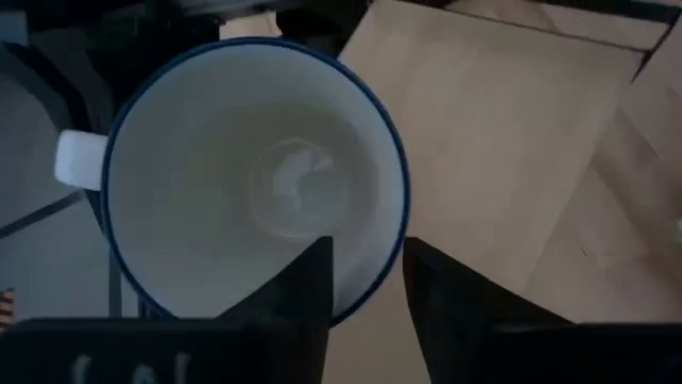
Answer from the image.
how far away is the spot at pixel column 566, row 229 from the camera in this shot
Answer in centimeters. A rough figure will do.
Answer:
about 32 cm
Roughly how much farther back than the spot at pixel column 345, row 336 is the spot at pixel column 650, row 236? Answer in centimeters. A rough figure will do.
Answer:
about 9 cm
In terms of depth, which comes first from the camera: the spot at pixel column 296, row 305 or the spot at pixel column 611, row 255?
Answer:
the spot at pixel column 296, row 305
